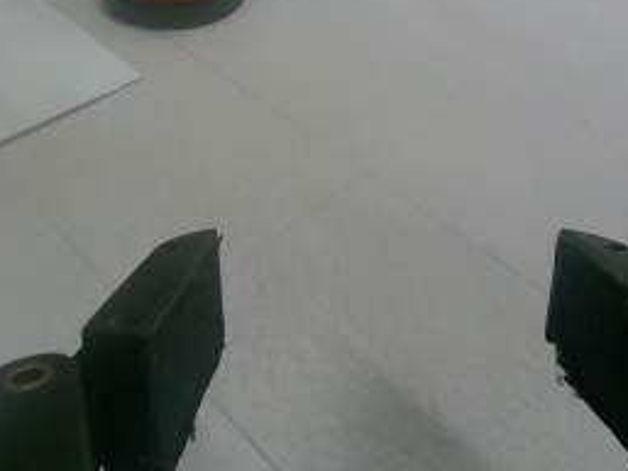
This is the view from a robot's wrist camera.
**Question:** Is the surface at (292,106) or the surface at (32,291) the nearer one?
[a] the surface at (32,291)
[b] the surface at (292,106)
**Answer:** a

**Question:** Is the surface at (250,323) or the surface at (89,218) the nearer one?
[a] the surface at (250,323)
[b] the surface at (89,218)
**Answer:** a

**Question:** Is the surface at (116,255) or the surface at (475,364) the nearer one?
[a] the surface at (116,255)
[b] the surface at (475,364)
**Answer:** b

**Question:** Estimate how far from the lens the surface at (357,337) is.
[a] 54 centimetres
[b] 8 centimetres
[c] 15 centimetres
[d] 28 centimetres
**Answer:** c

